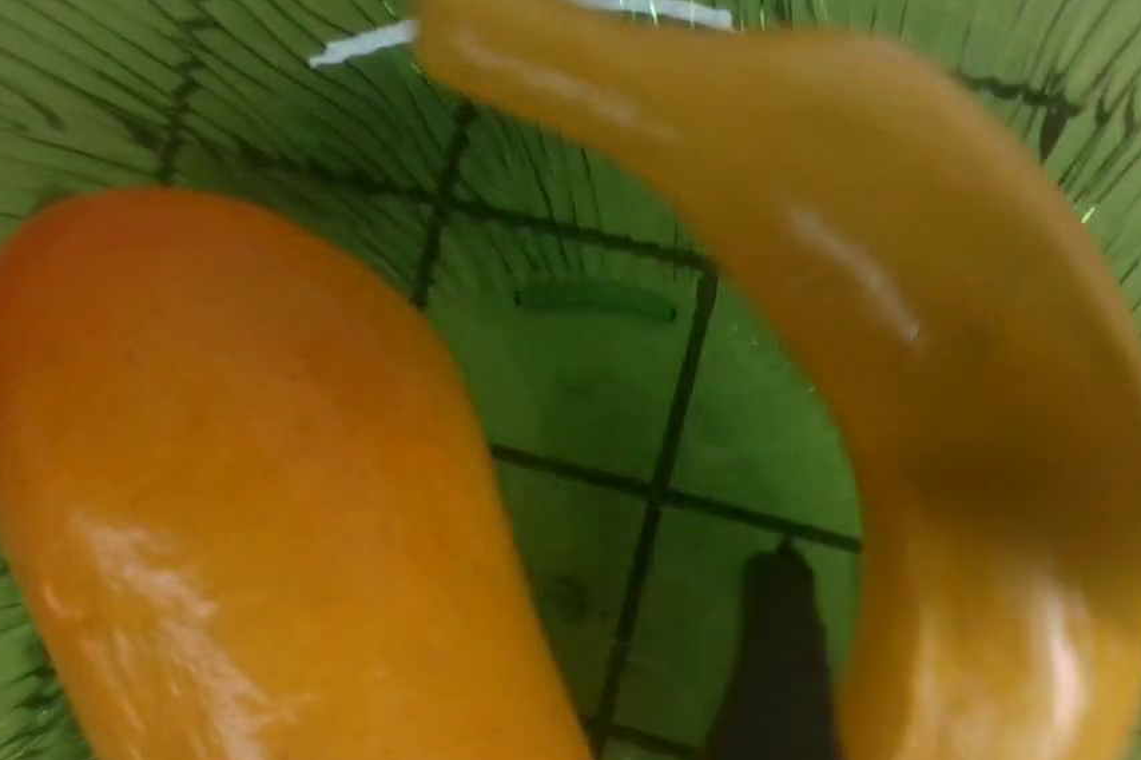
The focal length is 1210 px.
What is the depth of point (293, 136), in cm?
21.3
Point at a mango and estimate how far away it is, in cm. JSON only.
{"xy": [235, 492], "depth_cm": 15.8}
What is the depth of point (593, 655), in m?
0.211
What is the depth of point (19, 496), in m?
0.163
